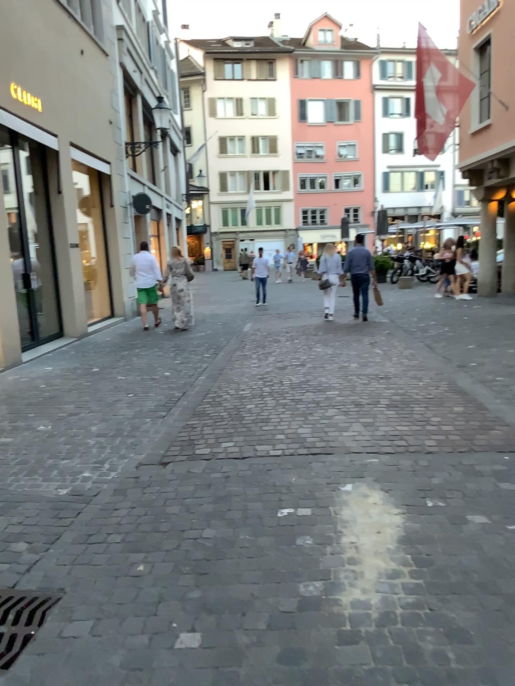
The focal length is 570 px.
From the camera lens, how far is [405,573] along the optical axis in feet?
7.70

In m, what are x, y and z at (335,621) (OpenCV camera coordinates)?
(0.29, 1.04, 2.07)

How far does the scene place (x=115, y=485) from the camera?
3.52 meters

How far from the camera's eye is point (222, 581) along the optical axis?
239cm

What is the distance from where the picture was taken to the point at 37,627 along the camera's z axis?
2.21 metres

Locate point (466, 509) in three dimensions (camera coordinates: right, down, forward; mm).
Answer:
(1075, 889, 2914)

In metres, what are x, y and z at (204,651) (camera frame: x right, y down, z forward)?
(-0.18, 1.10, 1.98)

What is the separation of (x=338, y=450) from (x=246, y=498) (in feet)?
3.07

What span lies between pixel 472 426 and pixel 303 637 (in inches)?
106

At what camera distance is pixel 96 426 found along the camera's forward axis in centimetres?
472

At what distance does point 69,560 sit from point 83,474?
107 cm

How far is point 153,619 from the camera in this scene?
2189mm

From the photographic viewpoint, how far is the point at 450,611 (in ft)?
6.88

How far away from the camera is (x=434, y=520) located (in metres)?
2.81

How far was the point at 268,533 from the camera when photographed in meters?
2.77

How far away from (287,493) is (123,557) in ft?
3.24
